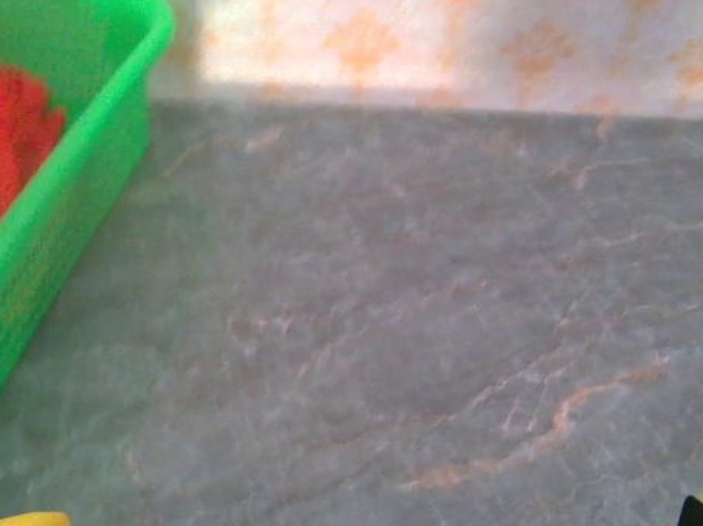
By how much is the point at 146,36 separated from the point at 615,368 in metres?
0.333

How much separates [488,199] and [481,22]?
0.488 ft

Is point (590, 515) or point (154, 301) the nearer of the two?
point (590, 515)

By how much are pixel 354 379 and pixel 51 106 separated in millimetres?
302

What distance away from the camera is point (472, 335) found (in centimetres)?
35.5

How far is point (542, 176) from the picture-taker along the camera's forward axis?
45.3cm

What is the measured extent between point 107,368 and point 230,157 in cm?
18.5

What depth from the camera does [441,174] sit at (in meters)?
0.449

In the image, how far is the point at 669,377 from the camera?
341 mm

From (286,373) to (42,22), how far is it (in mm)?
294

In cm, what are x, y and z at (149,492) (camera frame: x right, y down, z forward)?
(-9.6, 11.0, 28.6)

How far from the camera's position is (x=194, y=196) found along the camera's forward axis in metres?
0.421

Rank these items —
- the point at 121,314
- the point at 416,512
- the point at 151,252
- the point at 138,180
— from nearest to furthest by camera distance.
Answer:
the point at 416,512 < the point at 121,314 < the point at 151,252 < the point at 138,180

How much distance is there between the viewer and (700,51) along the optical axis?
501 millimetres

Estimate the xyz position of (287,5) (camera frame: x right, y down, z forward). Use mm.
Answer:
(-47, -192, 469)

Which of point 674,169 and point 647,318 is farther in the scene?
point 674,169

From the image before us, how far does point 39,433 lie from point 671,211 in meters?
0.427

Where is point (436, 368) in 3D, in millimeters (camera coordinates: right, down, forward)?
(48, 59, 339)

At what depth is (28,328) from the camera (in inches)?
12.88

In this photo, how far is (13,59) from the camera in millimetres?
439

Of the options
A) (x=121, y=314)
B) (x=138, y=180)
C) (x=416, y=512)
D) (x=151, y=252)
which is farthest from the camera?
(x=138, y=180)

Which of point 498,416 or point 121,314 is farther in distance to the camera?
point 121,314

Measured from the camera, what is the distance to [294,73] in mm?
509
